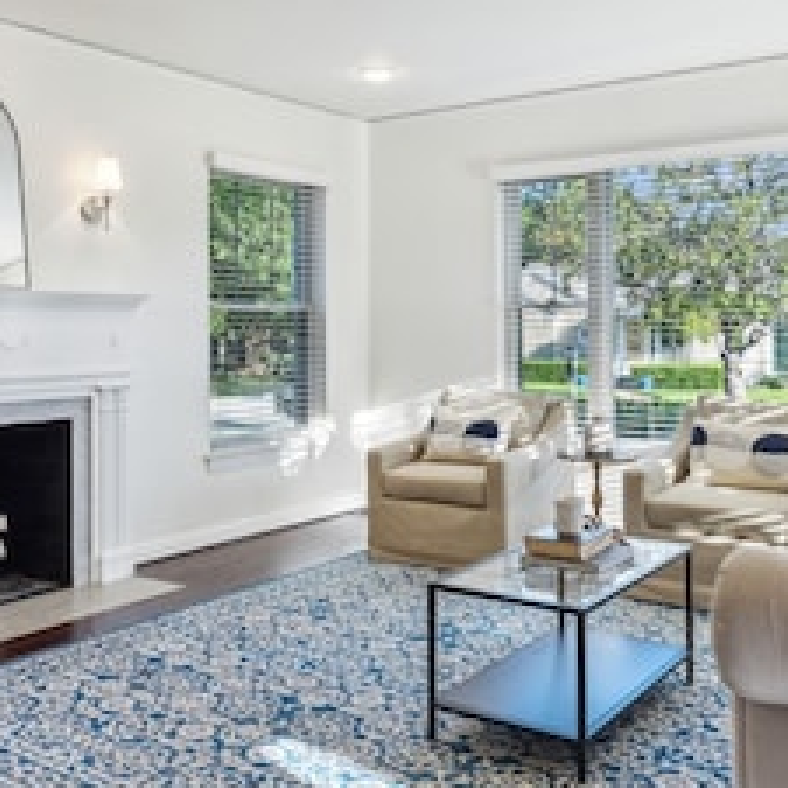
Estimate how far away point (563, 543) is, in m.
3.234
